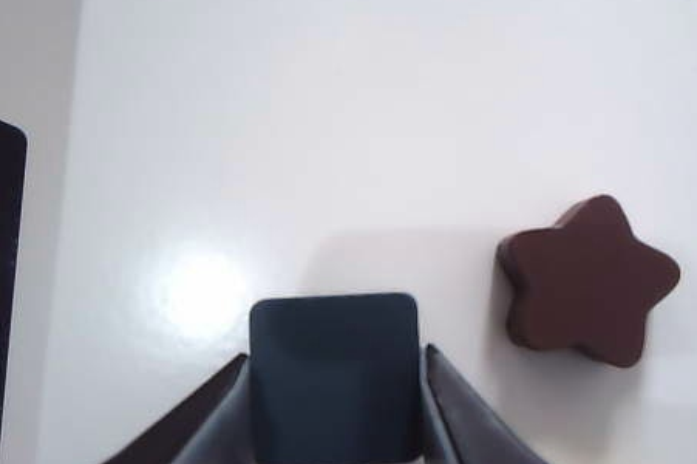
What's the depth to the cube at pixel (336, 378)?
128 mm
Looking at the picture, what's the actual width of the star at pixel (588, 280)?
32 mm
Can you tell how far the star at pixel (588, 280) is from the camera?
134 mm
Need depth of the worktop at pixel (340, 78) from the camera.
146 mm
